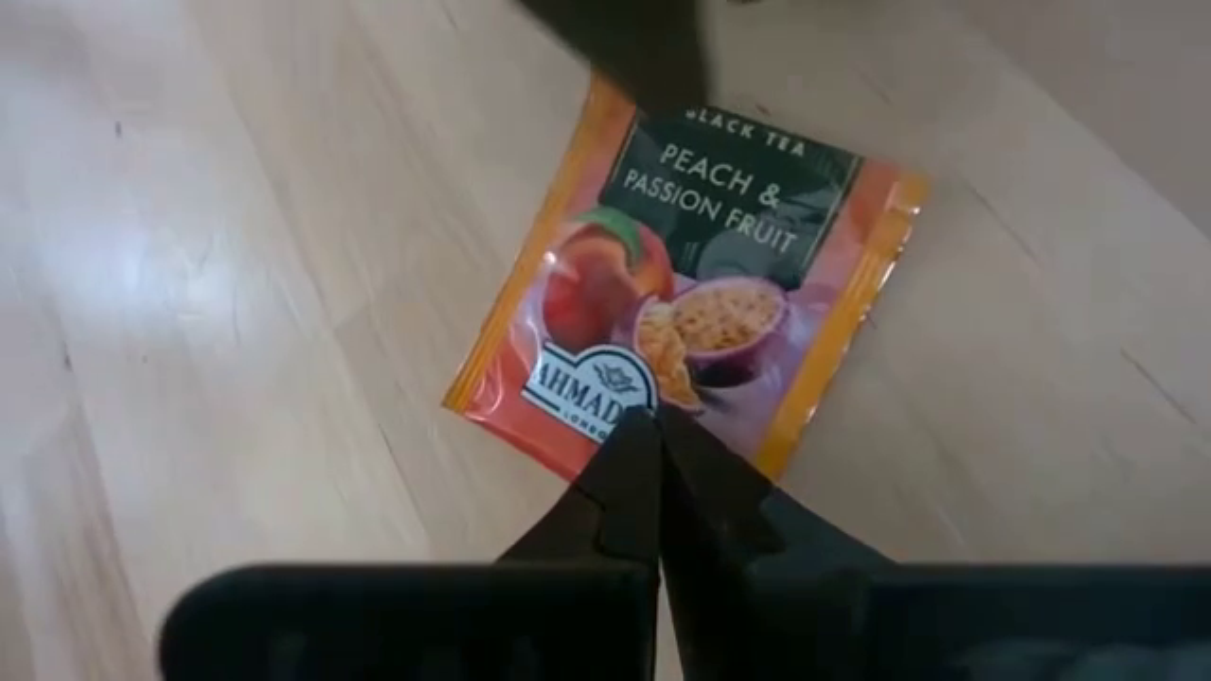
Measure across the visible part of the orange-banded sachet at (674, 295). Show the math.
Actual span ≈ 6.2 cm
Opposite edges: (532, 229), (836, 370)
Span in pixels = √((836 - 532)² + (370 - 229)²) = 335 px
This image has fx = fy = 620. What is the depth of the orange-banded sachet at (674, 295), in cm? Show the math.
Distance = focal length × actual span / span in pixels = 620 × 6.2 / 335 = 11.5 cm
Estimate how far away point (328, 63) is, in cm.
15.5
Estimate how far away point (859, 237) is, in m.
0.100
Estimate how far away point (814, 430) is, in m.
0.099
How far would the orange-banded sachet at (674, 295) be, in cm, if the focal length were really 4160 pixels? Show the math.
Distance = focal length × actual span / span in pixels = 4160 × 6.2 / 335 = 77.0 cm
